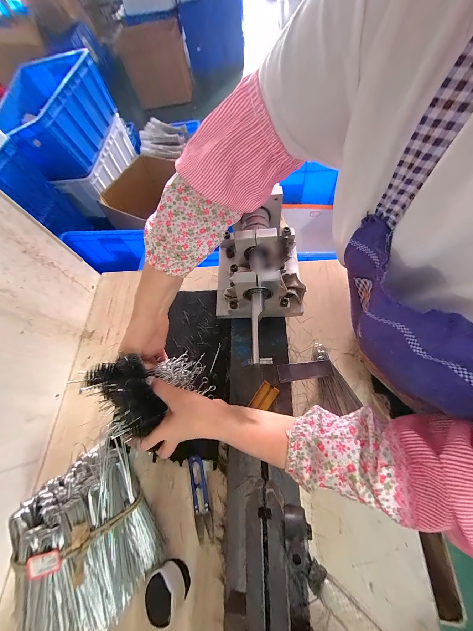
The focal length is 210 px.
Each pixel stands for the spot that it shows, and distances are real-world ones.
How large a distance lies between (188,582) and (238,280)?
1.379ft

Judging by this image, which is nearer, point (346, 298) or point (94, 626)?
point (94, 626)

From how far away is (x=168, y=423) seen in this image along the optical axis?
268mm

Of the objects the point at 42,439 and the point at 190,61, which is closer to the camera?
the point at 42,439

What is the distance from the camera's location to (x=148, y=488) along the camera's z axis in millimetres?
347

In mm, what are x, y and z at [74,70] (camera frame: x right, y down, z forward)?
(-793, -1204, 1044)

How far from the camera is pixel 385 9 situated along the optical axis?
4.73 inches

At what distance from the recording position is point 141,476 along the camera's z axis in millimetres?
352

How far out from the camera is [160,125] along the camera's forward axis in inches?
63.14

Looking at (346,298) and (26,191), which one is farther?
(26,191)

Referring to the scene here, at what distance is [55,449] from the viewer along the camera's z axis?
386mm

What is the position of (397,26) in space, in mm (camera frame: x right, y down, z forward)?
(92, -166, 122)

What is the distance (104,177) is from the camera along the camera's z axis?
1.218m

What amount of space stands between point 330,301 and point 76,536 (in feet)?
1.708

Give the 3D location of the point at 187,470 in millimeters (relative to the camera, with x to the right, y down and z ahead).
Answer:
(-80, 251, 346)

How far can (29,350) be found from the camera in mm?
361

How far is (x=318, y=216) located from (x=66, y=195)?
130.3cm

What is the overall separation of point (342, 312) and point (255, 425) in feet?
0.965

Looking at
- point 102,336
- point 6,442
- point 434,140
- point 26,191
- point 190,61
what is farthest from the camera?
point 190,61

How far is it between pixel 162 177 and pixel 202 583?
5.973 ft

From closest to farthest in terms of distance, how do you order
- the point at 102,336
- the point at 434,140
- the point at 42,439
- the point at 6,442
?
the point at 434,140, the point at 6,442, the point at 42,439, the point at 102,336

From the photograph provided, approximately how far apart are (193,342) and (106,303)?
247 millimetres

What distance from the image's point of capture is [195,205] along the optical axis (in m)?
0.281
